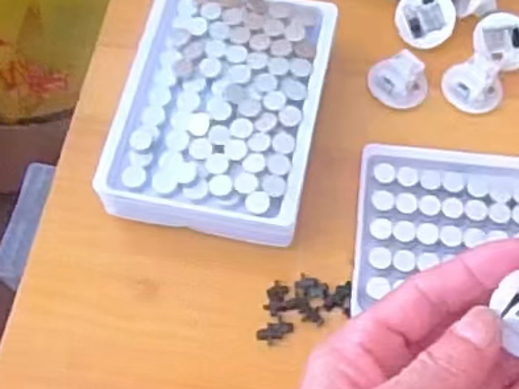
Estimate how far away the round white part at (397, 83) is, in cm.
41.8
